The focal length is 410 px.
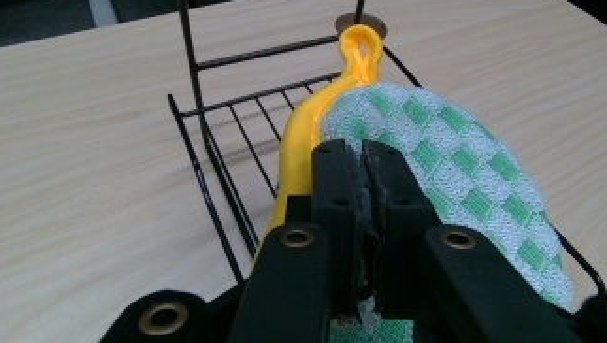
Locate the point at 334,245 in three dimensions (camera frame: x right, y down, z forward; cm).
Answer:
(0.6, 1.5, 8.1)

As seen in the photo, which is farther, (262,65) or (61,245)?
(262,65)

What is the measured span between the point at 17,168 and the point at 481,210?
27.0cm

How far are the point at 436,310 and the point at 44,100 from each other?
12.49 inches

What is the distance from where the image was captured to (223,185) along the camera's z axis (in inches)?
10.17

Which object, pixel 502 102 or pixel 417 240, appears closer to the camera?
pixel 417 240

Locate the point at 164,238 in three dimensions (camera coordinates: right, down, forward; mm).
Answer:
(-79, 38, 238)

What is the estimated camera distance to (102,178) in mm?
260

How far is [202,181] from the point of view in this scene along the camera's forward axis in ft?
0.663

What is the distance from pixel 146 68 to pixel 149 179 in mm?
111

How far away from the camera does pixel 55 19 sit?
1.463m

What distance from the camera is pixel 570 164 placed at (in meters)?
0.287

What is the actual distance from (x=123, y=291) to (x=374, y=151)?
171mm

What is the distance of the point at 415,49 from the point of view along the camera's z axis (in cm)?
35.9

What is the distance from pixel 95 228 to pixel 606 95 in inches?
15.91

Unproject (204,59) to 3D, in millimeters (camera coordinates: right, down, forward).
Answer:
(-81, -92, 334)

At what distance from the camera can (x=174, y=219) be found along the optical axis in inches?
9.65

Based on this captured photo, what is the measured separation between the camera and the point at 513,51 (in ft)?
1.206

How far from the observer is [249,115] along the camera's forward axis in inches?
11.75

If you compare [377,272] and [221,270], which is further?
[221,270]

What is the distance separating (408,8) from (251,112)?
21.2cm

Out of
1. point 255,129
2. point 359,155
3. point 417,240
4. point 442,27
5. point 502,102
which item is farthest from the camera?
point 442,27

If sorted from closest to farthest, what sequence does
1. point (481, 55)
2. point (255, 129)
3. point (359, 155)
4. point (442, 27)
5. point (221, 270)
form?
1. point (359, 155)
2. point (221, 270)
3. point (255, 129)
4. point (481, 55)
5. point (442, 27)
